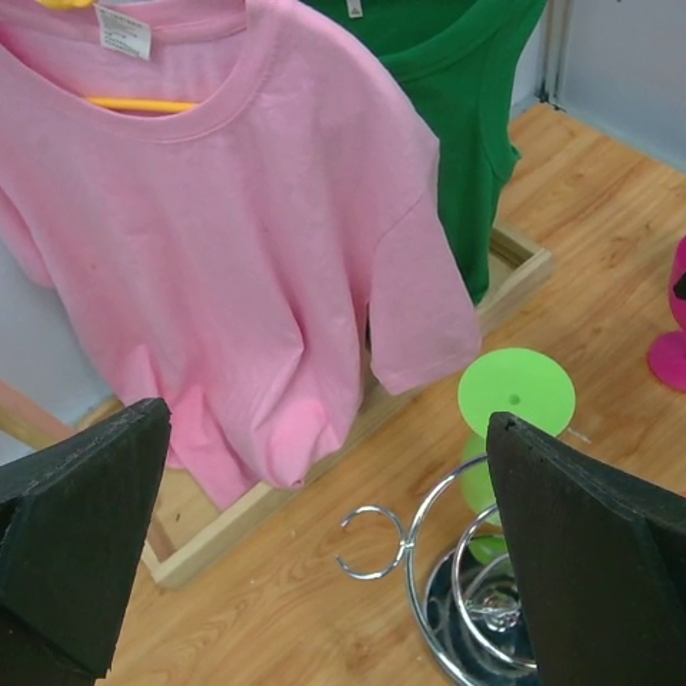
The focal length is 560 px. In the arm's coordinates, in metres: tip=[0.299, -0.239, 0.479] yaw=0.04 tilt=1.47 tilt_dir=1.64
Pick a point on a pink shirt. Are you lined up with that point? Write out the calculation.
Pink shirt: pixel (223, 243)
Going straight down, the gripper lands at: (437, 638)
Error right in the picture ≈ -0.127 m
Error up in the picture ≈ 0.246 m
Picture right, in the arm's axes = (cos(yaw), sin(yaw)) = (cos(0.04), sin(0.04)) = (0.999, 0.040)
Picture up, in the arm's axes = (-sin(yaw), cos(yaw)) = (-0.040, 0.999)
Move = error right × picture right + error up × picture up = -0.127 × (0.999, 0.040) + 0.246 × (-0.040, 0.999) = (-0.137, 0.241) m
Target = tip + move = (0.299, -0.239) + (-0.137, 0.241) = (0.162, 0.002) m
Length of the move = √((-0.137)² + 0.241²) = 0.277 m
Lined up (within 0.02 m)? 0.277 ≥ 0.02, so no
